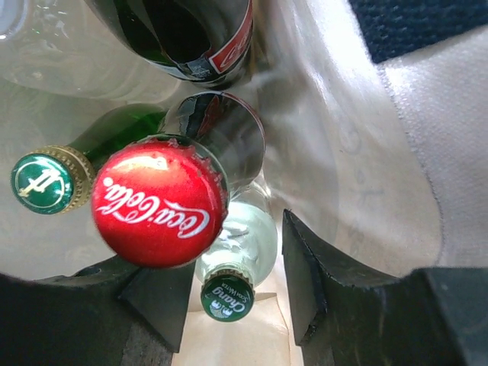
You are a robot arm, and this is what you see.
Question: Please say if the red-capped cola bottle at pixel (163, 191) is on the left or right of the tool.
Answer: left

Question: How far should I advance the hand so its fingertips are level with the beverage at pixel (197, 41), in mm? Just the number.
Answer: 29

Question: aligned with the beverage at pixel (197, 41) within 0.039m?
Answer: Nope

